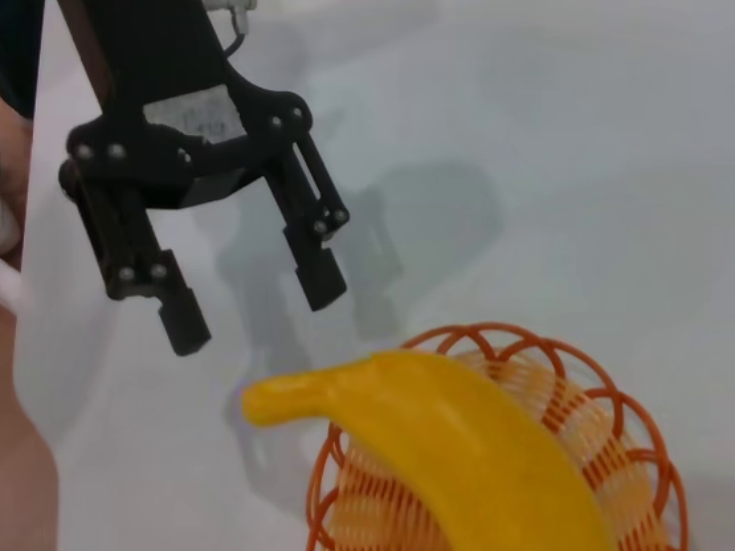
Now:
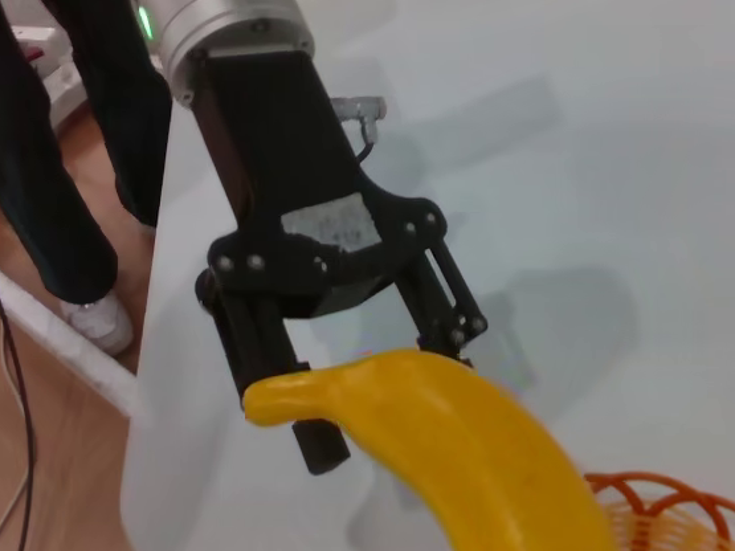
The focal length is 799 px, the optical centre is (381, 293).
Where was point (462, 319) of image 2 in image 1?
[326, 212]
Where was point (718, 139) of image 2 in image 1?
[577, 42]
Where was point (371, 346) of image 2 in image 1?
[249, 237]
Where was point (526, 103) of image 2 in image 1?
[403, 1]
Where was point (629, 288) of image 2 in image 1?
[489, 182]
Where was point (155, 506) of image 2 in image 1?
[40, 389]
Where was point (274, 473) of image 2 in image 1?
[156, 356]
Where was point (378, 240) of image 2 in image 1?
[242, 133]
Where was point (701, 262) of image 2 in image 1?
[553, 158]
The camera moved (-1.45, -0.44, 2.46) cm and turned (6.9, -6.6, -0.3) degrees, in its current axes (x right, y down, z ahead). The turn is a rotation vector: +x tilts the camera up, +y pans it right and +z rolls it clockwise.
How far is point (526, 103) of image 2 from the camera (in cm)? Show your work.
Same point in image 1: (403, 1)
Lens distortion: small
Without the rotation = (403, 1) rotated by (-6.9, 6.6, 0.3) degrees = (495, 104)
Shift in x = 495 - 526 = -31 px
Pixels from centre = 495 - 381 = 114 px
Depth = (focal length * move right - pixels from centre * move ahead) / shift = (799 * (-1.45) - 114 * 2.46) / (-31) = (-1158.55 - 280.44) / (-31) = -1438.99 / (-31) = 46.4 cm
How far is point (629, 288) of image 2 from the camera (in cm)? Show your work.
Same point in image 1: (489, 182)
Lens distortion: small
Without the rotation = (489, 182) rotated by (-6.9, 6.6, 0.3) degrees = (584, 278)
Shift in x = 584 - 629 = -45 px
Pixels from centre = 584 - 381 = 203 px
Depth = (focal length * move right - pixels from centre * move ahead) / shift = (799 * (-1.45) - 203 * 2.46) / (-45) = (-1158.55 - 499.38) / (-45) = -1657.93 / (-45) = 36.8 cm
